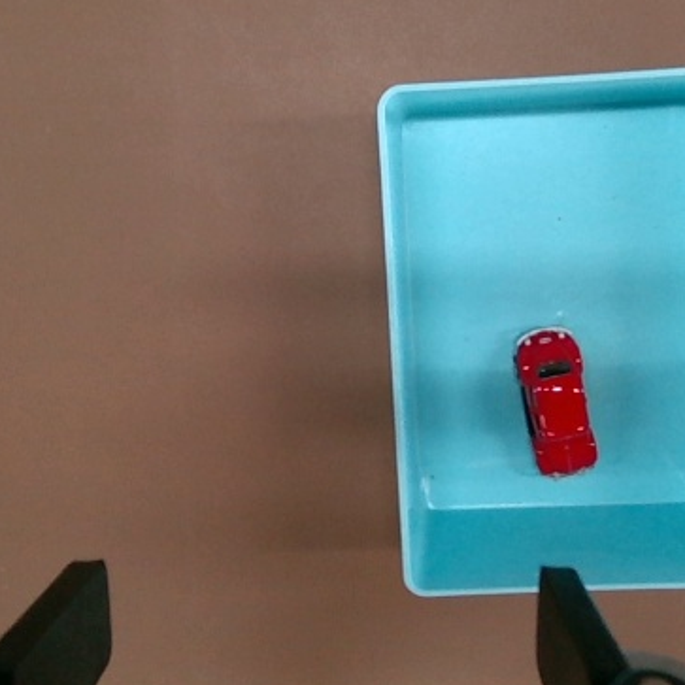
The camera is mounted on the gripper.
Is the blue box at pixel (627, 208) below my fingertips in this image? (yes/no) No.
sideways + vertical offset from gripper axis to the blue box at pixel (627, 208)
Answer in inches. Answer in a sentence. The alignment correction needed for the blue box at pixel (627, 208) in the gripper frame is 7.5 in to the right and 3.8 in up.
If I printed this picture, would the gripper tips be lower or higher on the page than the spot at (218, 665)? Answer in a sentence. In the picture, the gripper tips appear higher than the spot at (218, 665).
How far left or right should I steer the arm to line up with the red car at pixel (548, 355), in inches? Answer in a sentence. The lateral offset of the red car at pixel (548, 355) from the gripper fingertips is 5.2 in to the right.
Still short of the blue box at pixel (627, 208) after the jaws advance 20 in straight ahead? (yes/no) No
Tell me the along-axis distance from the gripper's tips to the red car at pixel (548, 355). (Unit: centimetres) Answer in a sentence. The forward offset of the red car at pixel (548, 355) from the gripper's fingertips along the gripper's axis is 34.8 cm.
